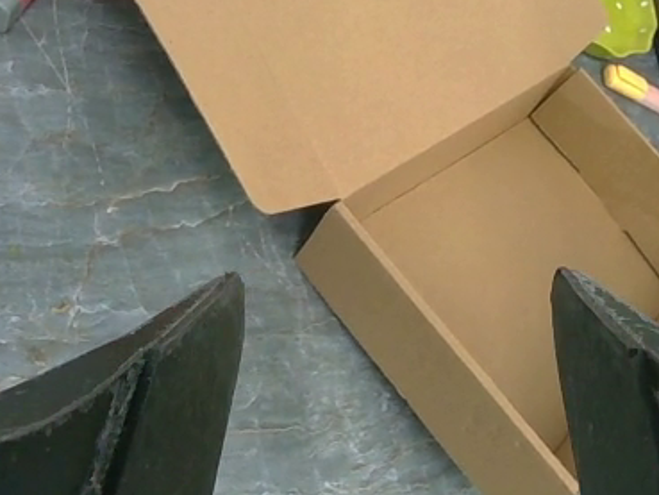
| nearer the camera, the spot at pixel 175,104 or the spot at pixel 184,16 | the spot at pixel 184,16 |
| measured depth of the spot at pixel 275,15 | 0.349 m |
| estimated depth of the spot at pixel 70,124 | 0.358 m |
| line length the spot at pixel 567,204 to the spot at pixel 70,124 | 0.358 m |
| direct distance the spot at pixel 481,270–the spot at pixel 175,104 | 0.221 m |
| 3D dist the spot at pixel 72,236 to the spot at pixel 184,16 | 0.116 m |
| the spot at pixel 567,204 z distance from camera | 0.529 m |
